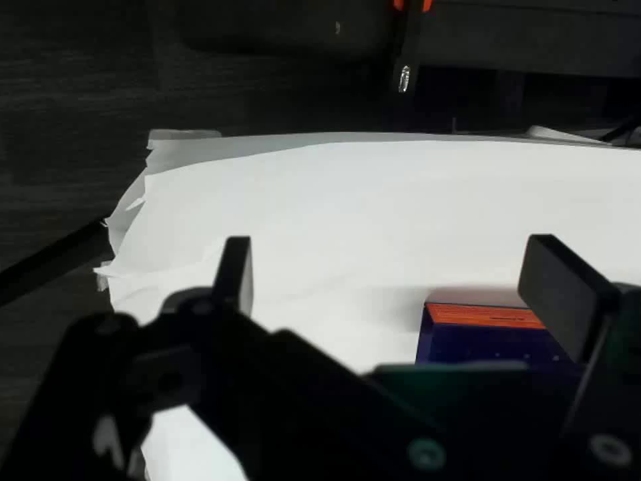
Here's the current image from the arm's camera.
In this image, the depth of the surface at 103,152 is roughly 125.4 centimeters.
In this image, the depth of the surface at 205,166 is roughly 28.3 centimeters.
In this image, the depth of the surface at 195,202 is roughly 30.3 centimeters.
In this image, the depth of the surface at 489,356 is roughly 36.3 centimeters.
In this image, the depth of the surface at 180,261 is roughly 35.1 centimeters.
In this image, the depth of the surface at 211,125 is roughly 122.8 centimeters.
